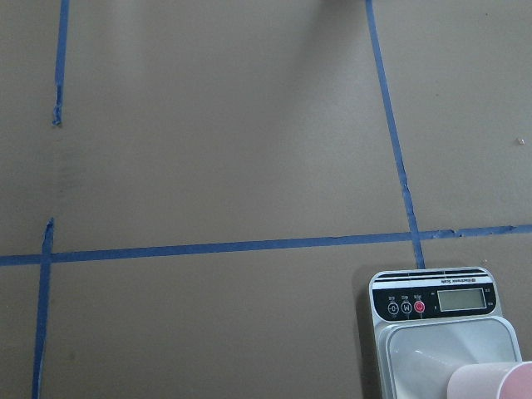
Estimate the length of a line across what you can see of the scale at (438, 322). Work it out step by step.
Actual size: about 14.7 cm
Opposite edges: (375, 339), (510, 324)
Size in the image = sqrt((510 - 375)^2 + (339 - 324)^2) = 136 px
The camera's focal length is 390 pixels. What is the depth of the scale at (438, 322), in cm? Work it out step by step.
Depth = focal length * actual size / size in the image = 390 * 14.7 / 136 = 42.2 cm
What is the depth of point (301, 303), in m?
0.412
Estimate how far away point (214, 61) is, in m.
0.481
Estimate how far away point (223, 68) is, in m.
0.480
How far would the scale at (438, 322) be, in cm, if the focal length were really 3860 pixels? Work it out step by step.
Depth = focal length * actual size / size in the image = 3860 * 14.7 / 136 = 417.2 cm
